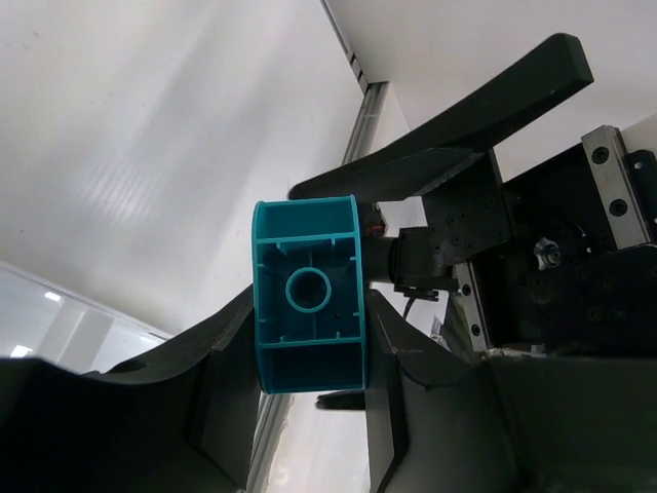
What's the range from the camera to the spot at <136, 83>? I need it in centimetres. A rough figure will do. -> 27
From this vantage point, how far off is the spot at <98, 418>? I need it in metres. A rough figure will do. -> 0.05
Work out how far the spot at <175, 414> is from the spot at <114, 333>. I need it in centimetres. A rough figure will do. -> 24
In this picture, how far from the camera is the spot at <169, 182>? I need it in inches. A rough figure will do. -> 12
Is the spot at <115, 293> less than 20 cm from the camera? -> no
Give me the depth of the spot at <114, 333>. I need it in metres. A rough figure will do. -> 0.27
